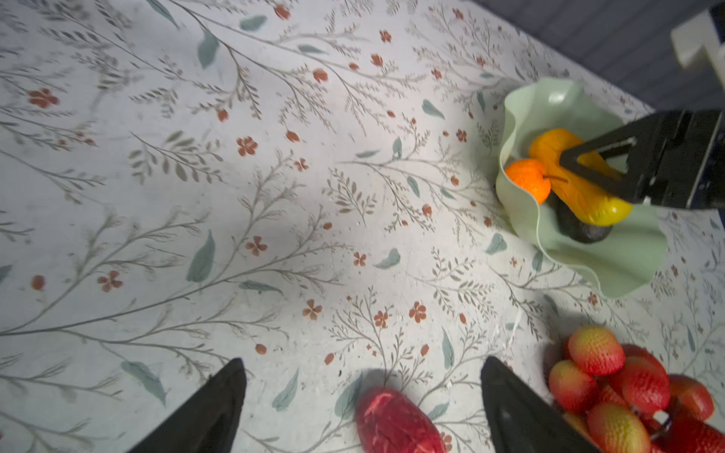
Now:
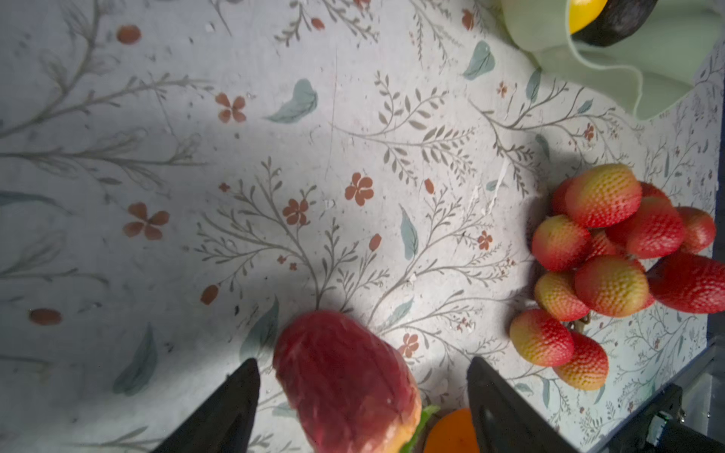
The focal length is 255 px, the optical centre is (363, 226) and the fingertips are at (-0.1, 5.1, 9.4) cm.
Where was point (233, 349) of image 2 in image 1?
[333, 400]
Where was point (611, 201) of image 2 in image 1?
[599, 353]
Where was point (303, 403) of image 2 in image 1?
[376, 444]
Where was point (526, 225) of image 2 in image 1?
[543, 365]
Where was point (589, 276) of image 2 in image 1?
[595, 418]
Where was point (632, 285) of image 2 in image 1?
[628, 428]
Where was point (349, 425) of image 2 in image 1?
out of view
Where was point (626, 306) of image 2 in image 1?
[628, 449]
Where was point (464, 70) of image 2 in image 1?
[485, 248]
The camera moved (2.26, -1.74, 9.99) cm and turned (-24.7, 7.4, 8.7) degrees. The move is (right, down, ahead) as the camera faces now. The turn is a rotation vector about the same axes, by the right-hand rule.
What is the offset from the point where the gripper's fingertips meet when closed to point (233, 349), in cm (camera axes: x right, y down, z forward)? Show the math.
In image 1: (333, 400)
Lens distortion: small
Corrected for the turn = (333, 400) rotated by (24.7, -7.4, -8.7) degrees = (322, 275)
Parallax in x = 322 - 233 = 89 px
Pixels from centre = 322 - 363 = -41 px
Depth = (focal length · move right - pixels from centre · move ahead) / parallax = (255 · 2.26 - (-41) · 9.99) / 89 = (576.3 - (-409.59)) / 89 = 985.89 / 89 = 11.1 cm
Right of the camera ≈ -5.6 cm
Down from the camera ≈ 5.0 cm
From the fingertips = (right, down, depth) - fingertips = (-5.6, 5.0, 11.1) - (-0.1, 5.1, 9.4) = (-5.5, -0.1, 1.7) cm
Is that point where the fingertips would close? no
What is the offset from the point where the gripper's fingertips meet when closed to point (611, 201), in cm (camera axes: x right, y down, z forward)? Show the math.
In image 1: (599, 353)
Lens distortion: small
Corrected for the turn = (599, 353) rotated by (24.7, -7.4, -8.7) degrees = (536, 201)
Parallax in x = 536 - 611 = -75 px
Pixels from centre = 536 - 363 = 173 px
Depth = (focal length · move right - pixels from centre · move ahead) / parallax = (255 · 2.26 - 173 · 9.99) / (-75) = (576.3 - 1728.27) / (-75) = -1151.97 / (-75) = 15.4 cm
Right of the camera ≈ 15.1 cm
Down from the camera ≈ -1.4 cm
From the fingertips = (right, down, depth) - fingertips = (15.1, -1.4, 15.4) - (-0.1, 5.1, 9.4) = (15.2, -6.5, 6.0) cm
Is that point where the fingertips would close? no
